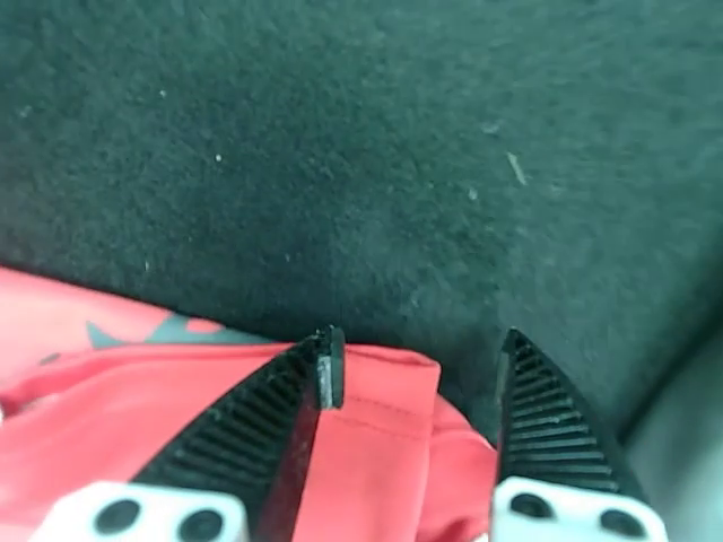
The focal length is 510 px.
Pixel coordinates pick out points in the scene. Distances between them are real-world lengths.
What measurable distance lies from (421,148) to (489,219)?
23mm

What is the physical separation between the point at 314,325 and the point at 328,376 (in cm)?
1.9

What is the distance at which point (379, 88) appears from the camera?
0.105 metres

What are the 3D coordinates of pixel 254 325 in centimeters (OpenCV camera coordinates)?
(-3.2, 1.4, 13.6)

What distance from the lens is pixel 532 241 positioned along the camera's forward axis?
12.0 centimetres

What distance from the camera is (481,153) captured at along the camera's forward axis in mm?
110

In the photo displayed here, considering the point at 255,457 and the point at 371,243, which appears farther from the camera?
the point at 371,243

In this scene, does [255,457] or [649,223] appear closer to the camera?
[255,457]

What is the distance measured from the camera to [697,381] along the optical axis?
126 mm

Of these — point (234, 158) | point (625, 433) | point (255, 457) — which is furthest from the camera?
point (625, 433)

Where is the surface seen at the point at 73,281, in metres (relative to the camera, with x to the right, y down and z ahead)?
(-0.077, 0.003, 0.132)

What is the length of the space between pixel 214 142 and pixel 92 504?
73 mm

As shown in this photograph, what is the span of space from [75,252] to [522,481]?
0.378 ft

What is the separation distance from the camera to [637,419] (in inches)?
5.59

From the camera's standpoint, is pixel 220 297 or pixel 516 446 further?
pixel 220 297

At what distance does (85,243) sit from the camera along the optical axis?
12.6 cm

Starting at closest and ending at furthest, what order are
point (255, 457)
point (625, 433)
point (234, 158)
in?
1. point (255, 457)
2. point (234, 158)
3. point (625, 433)

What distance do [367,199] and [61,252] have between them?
7.8cm

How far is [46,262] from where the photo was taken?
130mm

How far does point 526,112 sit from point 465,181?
19 millimetres

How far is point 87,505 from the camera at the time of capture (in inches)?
2.87

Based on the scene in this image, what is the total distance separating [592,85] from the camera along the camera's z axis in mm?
102

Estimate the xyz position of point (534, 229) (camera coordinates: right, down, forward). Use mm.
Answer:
(37, -10, 118)
